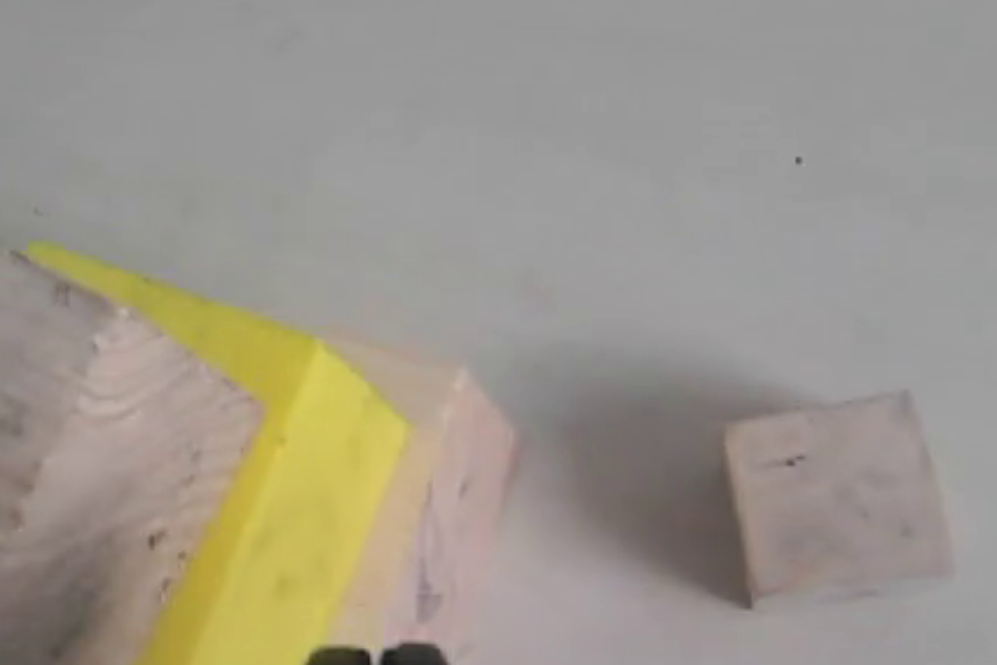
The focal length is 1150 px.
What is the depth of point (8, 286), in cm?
13.8
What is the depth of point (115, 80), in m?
0.381
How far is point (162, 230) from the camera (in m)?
0.361
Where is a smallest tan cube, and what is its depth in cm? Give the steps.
Pixel: (836, 481)
Edge pixels: (820, 409), (854, 593)
Apparent size = sqrt((854 - 820)**2 + (593 - 409)**2) = 187 px
Real size ~ 4.0 cm
Depth = focal length * real size / apparent size = 1150 * 4.0 / 187 = 24.6 cm
